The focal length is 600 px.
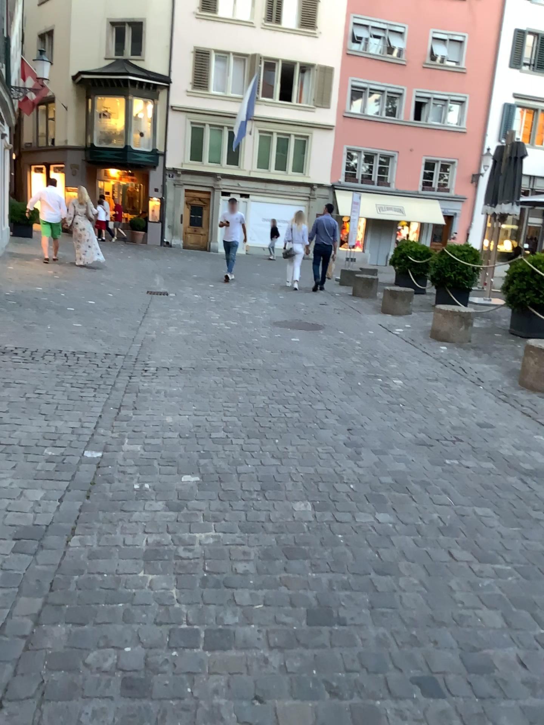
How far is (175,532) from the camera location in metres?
2.48

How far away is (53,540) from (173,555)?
19.0 inches

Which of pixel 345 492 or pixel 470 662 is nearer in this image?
pixel 470 662

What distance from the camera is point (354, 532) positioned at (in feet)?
8.44

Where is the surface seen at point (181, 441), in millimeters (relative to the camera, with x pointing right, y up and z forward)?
(-514, -501, 3455)

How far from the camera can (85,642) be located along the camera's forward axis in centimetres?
182

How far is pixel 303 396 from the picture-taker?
14.7 feet

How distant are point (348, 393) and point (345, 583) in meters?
2.55

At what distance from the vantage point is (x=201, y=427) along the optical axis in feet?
12.1

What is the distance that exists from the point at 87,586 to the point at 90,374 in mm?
2762

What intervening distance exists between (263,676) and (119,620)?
52 cm

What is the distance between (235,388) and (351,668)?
2.90m

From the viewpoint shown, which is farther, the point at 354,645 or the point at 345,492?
the point at 345,492

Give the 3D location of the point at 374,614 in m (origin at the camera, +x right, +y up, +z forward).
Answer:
(0.35, -0.88, 2.03)

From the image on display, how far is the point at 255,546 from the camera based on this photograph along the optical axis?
240cm

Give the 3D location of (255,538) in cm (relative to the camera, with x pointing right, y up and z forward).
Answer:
(-7, -75, 247)

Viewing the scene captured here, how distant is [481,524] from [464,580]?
53cm

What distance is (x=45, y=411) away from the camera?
150 inches

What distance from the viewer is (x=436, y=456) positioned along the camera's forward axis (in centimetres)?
357

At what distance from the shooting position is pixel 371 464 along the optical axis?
334cm
